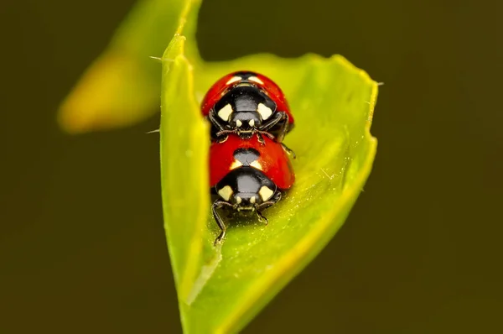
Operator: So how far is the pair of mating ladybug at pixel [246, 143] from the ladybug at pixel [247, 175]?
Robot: 2 millimeters.
